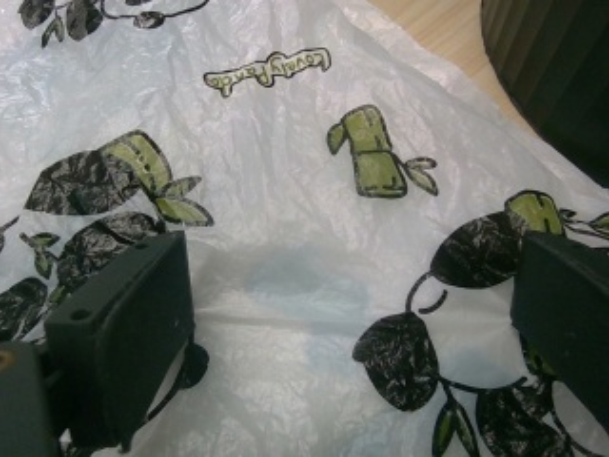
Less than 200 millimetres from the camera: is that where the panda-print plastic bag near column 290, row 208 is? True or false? True.
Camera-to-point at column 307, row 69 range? 162 millimetres.
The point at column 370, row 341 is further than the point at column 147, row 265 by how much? 22 millimetres.
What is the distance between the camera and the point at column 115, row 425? 68 millimetres.
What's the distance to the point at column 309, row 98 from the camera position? 156 millimetres.
